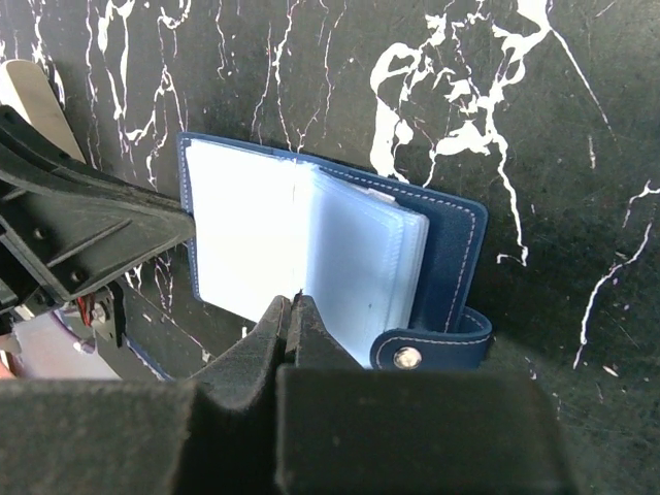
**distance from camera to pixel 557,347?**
I'd estimate 16 cm.

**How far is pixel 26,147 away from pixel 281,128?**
14 cm

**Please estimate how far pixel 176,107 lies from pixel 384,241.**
About 16 cm.

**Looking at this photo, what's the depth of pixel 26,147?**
About 23 cm from the camera.

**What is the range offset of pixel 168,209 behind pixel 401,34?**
Depth difference is 8 cm.

